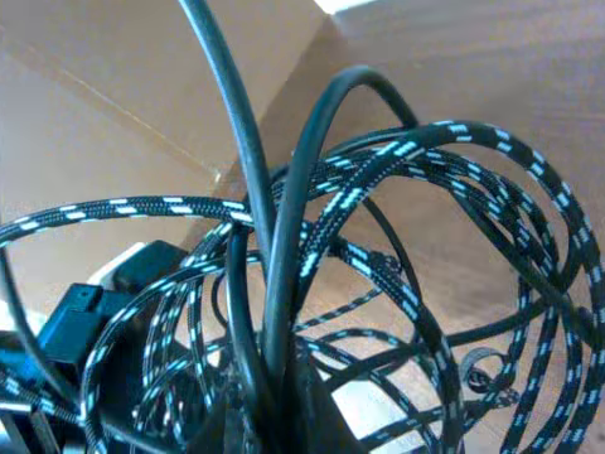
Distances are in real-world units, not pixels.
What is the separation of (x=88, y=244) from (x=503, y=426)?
2.374ft

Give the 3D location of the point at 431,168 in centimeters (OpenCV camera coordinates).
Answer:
(3.5, -1.6, 11.3)

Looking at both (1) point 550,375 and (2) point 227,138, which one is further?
(2) point 227,138

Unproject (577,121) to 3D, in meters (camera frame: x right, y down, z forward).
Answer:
(0.231, -0.089, 0.352)

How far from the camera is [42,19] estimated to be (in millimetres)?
627

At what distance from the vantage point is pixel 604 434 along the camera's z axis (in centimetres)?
24.3

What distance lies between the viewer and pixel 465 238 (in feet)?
1.219

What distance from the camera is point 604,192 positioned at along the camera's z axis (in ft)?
1.012

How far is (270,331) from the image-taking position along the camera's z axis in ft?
0.264

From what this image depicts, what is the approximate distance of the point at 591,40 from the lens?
380 millimetres

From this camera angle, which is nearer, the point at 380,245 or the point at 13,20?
the point at 380,245

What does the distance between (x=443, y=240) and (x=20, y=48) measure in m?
0.690

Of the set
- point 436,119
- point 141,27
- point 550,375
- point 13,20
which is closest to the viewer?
point 550,375

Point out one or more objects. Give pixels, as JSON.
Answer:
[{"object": "braided cable", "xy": [489, 139]}, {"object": "plain black cable", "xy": [237, 109]}]

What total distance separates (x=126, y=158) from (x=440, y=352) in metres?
0.756

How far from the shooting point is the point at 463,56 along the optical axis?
0.497 m

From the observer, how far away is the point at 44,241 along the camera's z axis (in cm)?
71.4

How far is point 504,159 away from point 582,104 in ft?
0.239
